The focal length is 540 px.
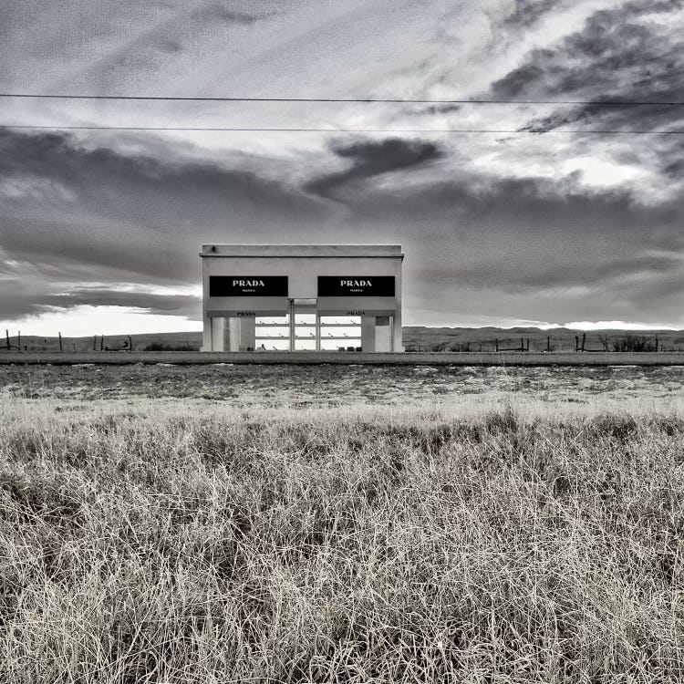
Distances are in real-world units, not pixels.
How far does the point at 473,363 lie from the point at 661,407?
10092mm

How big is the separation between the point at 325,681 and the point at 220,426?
16.8ft

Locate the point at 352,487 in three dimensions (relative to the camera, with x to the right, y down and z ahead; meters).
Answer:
(0.09, 1.24, 4.62)

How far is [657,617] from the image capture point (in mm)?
2711

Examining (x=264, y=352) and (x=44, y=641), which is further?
(x=264, y=352)

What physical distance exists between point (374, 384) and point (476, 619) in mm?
11464

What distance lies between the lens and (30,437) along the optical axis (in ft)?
21.6

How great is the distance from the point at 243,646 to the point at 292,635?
0.74 feet

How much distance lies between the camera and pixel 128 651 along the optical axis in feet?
8.30

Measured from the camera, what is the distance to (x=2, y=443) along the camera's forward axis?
20.9 feet

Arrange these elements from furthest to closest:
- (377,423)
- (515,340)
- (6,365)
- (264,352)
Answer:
(515,340)
(264,352)
(6,365)
(377,423)

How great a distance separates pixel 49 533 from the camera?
12.6ft

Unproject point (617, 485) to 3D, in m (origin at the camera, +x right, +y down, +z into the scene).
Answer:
(2.47, 1.29, 4.86)

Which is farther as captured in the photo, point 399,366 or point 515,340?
point 515,340

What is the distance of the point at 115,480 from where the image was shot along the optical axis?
4879 millimetres

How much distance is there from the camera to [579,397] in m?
11.8

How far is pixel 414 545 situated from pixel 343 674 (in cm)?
92

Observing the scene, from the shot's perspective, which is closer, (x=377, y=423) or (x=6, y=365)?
(x=377, y=423)

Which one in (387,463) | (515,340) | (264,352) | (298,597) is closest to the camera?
(298,597)

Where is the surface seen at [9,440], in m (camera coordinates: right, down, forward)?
(-4.01, 1.19, 6.54)

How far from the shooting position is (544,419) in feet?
24.5

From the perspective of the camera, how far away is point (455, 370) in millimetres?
17047

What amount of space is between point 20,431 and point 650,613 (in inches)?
274
